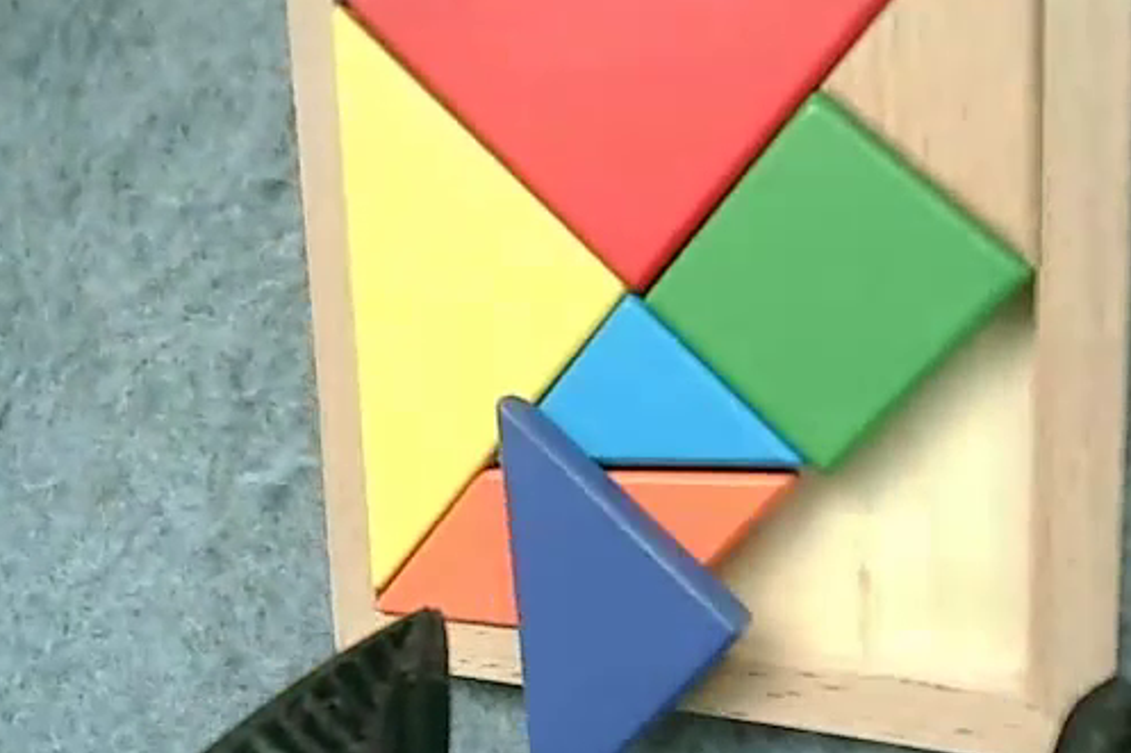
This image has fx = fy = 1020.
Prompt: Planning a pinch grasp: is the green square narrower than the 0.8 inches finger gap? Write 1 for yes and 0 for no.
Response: 0

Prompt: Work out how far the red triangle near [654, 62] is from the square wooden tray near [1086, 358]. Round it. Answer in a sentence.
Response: The red triangle near [654, 62] and the square wooden tray are 3 inches apart.

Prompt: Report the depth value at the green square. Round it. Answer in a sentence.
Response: The green square has a depth from the camera of 5 inches.

